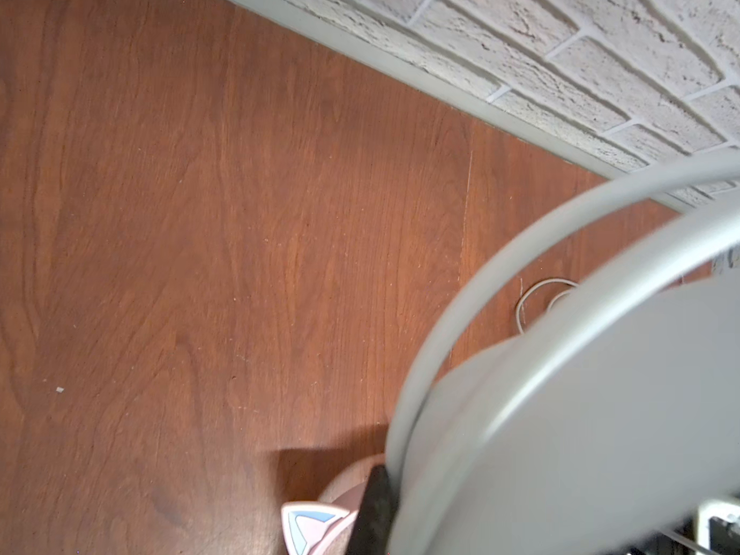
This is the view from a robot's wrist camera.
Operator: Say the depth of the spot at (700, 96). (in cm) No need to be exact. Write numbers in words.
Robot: thirty-seven centimetres
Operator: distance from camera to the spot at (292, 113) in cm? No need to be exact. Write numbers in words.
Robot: thirty-two centimetres
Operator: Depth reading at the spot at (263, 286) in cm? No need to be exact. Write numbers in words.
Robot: thirty centimetres
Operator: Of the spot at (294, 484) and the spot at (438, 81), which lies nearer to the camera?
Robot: the spot at (294, 484)
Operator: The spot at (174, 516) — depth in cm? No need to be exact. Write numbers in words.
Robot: twenty-eight centimetres
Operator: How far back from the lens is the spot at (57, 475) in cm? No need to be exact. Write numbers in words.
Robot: twenty-five centimetres
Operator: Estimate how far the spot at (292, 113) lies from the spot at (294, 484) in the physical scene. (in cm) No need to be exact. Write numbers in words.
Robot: twenty-nine centimetres
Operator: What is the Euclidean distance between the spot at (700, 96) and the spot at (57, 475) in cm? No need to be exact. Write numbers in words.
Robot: sixty-five centimetres
